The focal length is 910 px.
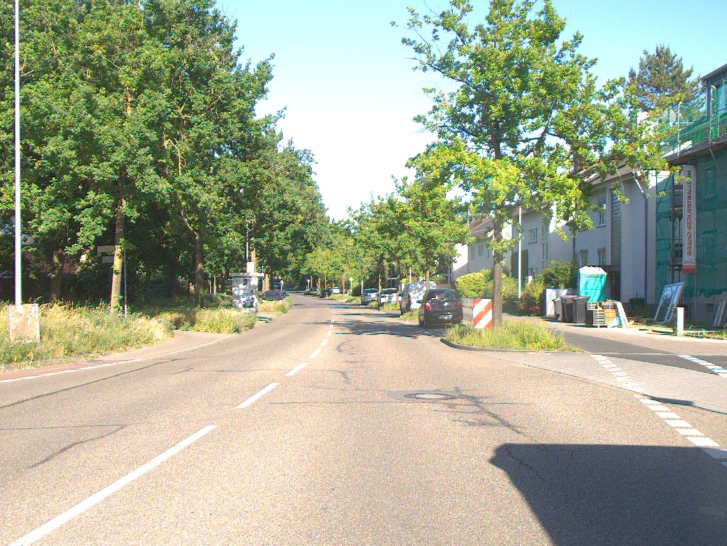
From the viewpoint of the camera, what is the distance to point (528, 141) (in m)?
25.3

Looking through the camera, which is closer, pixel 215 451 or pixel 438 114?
pixel 215 451

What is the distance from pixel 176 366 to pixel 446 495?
12.8 m

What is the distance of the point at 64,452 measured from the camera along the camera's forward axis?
8787 millimetres

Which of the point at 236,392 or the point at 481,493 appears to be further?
the point at 236,392

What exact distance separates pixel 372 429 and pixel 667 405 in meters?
4.79

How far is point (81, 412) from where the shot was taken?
11.9 m

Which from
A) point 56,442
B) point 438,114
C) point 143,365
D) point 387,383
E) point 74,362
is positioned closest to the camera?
point 56,442

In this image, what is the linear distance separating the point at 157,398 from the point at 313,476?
599 centimetres

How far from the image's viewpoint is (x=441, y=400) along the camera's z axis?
42.1 ft

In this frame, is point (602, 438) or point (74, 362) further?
point (74, 362)

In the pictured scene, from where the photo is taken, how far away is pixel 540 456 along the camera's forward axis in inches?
336

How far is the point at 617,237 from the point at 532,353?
2962cm

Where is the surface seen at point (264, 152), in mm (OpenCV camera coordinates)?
(-4031, -4646, 37182)

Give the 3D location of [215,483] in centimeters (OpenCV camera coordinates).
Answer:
(-118, 159, 723)

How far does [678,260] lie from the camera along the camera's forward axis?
38042 millimetres

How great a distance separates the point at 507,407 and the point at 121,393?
234 inches

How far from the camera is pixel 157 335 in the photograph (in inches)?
1118

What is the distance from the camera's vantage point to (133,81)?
2823 centimetres

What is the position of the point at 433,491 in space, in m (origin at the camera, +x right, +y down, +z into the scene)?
(0.54, 1.61, 7.04)

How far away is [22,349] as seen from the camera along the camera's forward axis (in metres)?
20.2

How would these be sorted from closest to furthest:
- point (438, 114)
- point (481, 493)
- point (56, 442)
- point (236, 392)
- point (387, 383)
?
1. point (481, 493)
2. point (56, 442)
3. point (236, 392)
4. point (387, 383)
5. point (438, 114)

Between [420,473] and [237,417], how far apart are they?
3.79 meters
